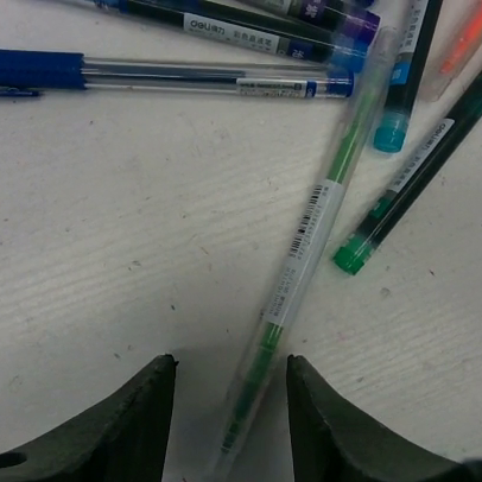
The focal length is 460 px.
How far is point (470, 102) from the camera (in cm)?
14.7
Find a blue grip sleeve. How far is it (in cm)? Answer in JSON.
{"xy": [6, 68], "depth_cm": 13.7}
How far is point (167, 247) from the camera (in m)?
0.15
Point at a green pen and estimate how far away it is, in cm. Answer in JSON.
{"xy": [253, 373], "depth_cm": 15.2}
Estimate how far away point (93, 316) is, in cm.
14.9
